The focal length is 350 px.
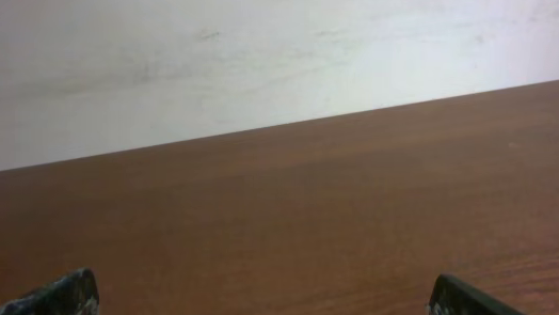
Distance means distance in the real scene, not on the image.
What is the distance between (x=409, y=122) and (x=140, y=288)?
0.466 meters

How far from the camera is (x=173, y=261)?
0.356m

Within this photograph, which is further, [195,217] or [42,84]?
[42,84]

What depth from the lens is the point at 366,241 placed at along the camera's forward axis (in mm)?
346

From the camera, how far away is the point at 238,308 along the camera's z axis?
29.3cm

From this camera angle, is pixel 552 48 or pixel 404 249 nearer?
pixel 404 249

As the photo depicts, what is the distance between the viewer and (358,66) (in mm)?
601

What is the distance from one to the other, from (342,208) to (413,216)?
7.5 centimetres

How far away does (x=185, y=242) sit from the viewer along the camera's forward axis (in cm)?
37.8

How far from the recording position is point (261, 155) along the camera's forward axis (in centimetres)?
54.0

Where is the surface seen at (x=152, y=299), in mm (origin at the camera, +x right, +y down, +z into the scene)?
(-118, 131, 313)

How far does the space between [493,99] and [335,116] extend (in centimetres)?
27.2

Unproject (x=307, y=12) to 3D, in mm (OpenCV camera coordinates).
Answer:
(44, -229, 553)

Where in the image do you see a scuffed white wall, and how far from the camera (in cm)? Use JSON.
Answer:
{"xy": [250, 38], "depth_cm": 56.2}

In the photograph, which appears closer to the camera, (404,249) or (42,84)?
(404,249)

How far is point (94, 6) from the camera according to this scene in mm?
516

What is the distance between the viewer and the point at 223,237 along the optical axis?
37.9 cm

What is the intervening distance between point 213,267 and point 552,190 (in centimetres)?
37.1
